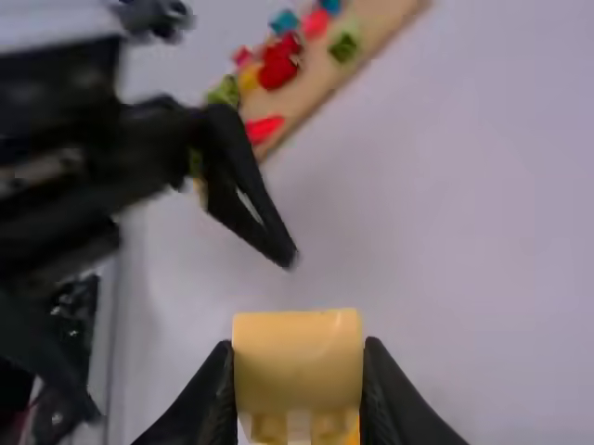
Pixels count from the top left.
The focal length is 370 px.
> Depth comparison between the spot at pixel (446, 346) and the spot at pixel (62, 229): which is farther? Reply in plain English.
It's the spot at pixel (446, 346).
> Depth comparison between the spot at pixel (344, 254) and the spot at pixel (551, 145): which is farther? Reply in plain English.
It's the spot at pixel (344, 254).
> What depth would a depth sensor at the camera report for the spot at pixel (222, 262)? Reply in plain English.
It's about 38.8 centimeters away.
